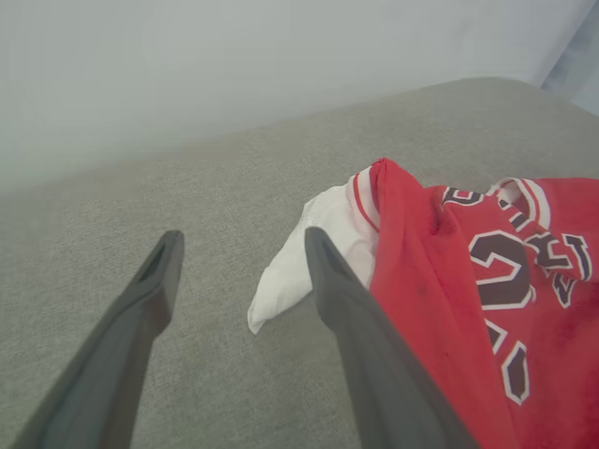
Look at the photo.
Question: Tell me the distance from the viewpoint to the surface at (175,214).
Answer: Approximately 10.4 inches.

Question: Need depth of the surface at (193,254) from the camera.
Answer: Approximately 9.3 inches.

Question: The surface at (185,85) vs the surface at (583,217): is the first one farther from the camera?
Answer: Yep.

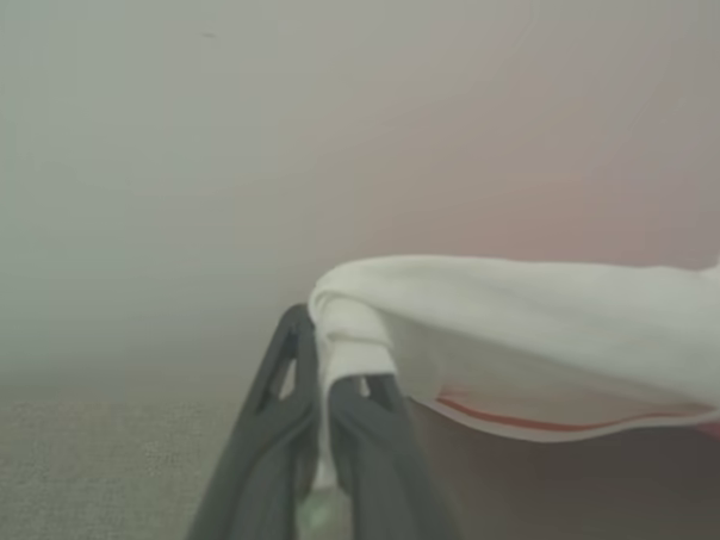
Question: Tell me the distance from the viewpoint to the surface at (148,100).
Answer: Approximately 15.1 inches.

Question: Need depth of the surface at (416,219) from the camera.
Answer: Approximately 17.2 inches.

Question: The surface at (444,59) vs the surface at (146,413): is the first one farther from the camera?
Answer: Yep.

